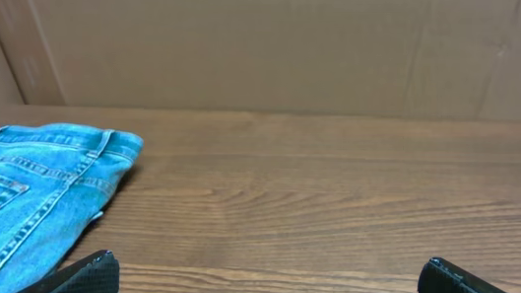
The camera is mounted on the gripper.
tool tip to the jeans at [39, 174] along axis = 23.0 centimetres
the jeans L/R of the gripper = left
